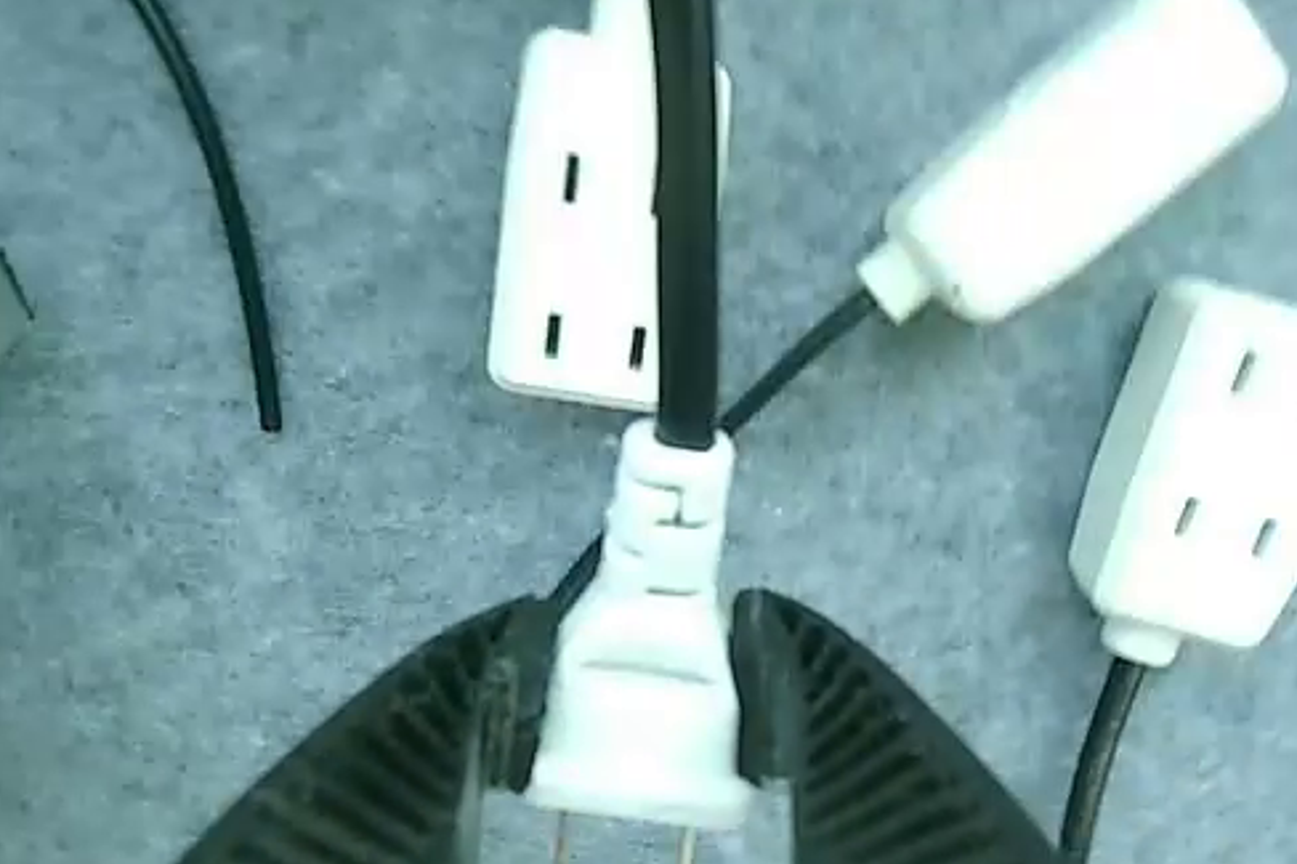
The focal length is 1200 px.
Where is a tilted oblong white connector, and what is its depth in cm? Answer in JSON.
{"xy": [1088, 131], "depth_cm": 15.1}
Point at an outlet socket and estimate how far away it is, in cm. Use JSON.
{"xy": [586, 211], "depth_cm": 16.2}
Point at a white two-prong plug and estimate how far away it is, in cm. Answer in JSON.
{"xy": [641, 719], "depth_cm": 11.7}
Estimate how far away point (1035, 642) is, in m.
0.200
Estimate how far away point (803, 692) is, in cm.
11.4
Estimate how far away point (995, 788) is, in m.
0.097
